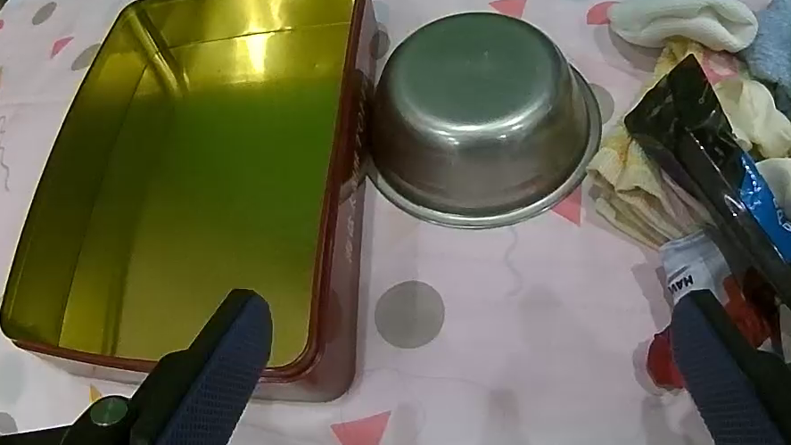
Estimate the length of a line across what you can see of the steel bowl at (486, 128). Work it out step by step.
Physical span ≈ 11.1 cm
Opposite edges: (485, 12), (485, 226)
Span in the image = 226 - 12 = 214 px
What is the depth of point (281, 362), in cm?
22.2
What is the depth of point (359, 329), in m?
0.231
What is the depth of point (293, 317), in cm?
23.4
